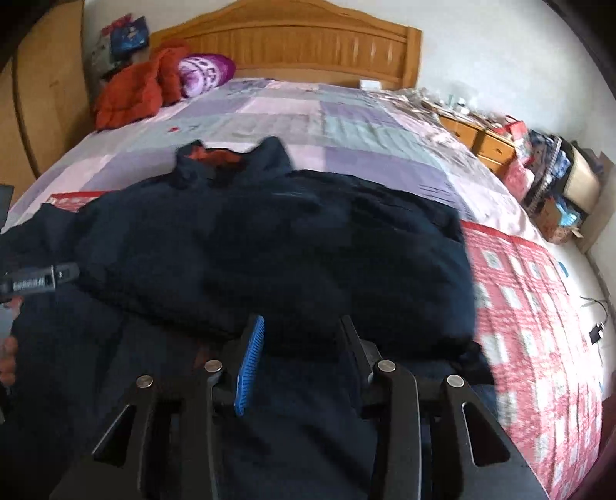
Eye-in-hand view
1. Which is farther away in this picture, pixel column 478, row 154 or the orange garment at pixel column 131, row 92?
pixel column 478, row 154
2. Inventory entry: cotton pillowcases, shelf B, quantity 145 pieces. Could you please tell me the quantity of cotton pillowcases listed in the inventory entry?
145 pieces.
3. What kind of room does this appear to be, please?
A bedroom.
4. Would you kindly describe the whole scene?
A dark navy garment is spread out across a bed with patterned covers and a wooden headboard. Black gripper jaws, one with a blue part, reach in from the bottom of the view. An orange item and a purple roll lie near the headboard, and a wooden cabinet with assorted belongings stands to the right.
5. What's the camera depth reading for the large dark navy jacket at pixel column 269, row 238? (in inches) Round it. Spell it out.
eight inches
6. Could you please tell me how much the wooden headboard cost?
The photo can't show its price.
